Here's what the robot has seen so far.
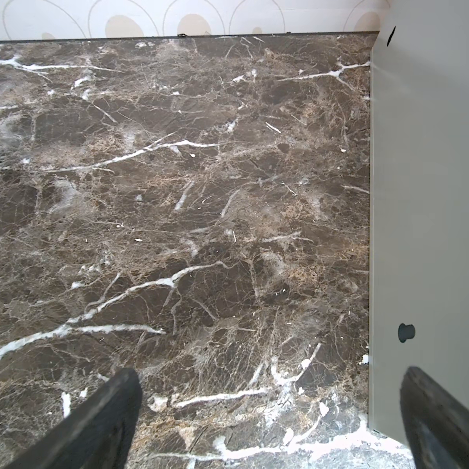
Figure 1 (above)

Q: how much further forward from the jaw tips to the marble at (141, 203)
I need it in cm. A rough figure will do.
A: roughly 23 centimeters
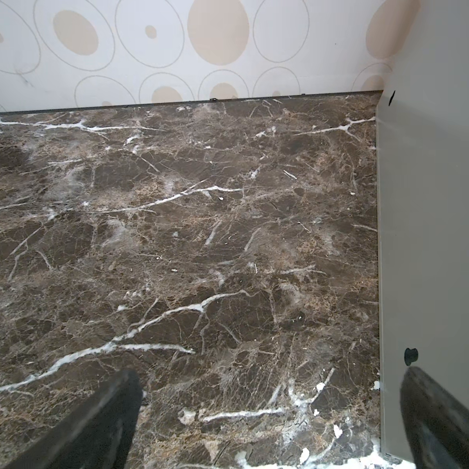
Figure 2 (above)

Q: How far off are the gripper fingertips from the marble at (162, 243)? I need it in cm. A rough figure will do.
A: roughly 30 centimeters
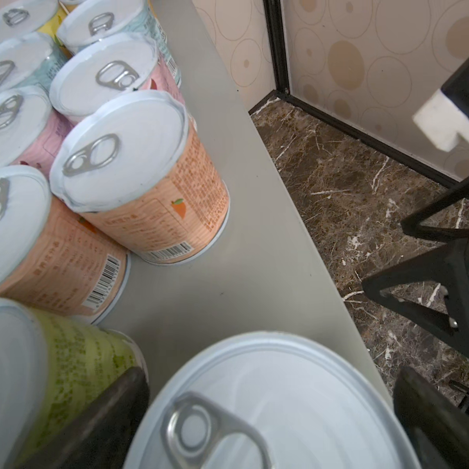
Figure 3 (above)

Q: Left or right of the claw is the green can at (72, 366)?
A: left
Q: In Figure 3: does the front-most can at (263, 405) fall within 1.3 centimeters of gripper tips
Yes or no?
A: no
